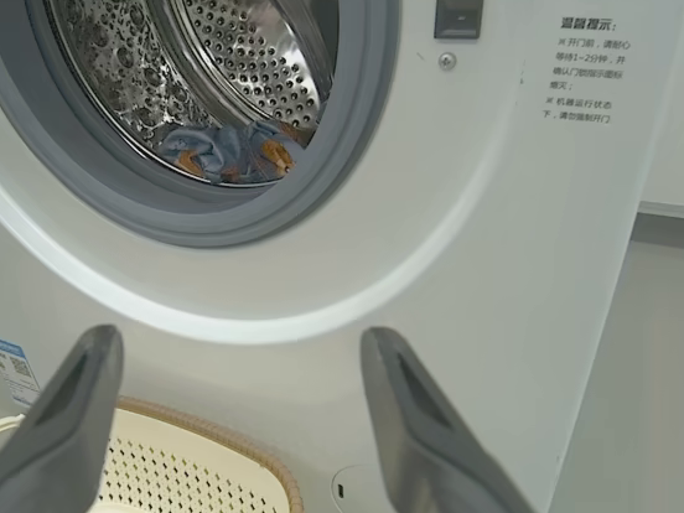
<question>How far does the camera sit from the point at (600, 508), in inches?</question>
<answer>Its depth is about 25.3 in.</answer>
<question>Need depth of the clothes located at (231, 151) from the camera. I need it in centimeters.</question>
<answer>Roughly 52.4 cm from the viewpoint.</answer>
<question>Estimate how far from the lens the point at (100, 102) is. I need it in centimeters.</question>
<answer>Estimated at 54.6 cm.</answer>
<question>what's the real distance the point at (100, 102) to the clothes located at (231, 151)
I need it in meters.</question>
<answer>Just about 0.137 m.</answer>
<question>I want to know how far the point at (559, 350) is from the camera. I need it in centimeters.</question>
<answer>38.6 cm.</answer>
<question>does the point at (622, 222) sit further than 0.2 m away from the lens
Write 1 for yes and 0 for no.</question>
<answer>1</answer>
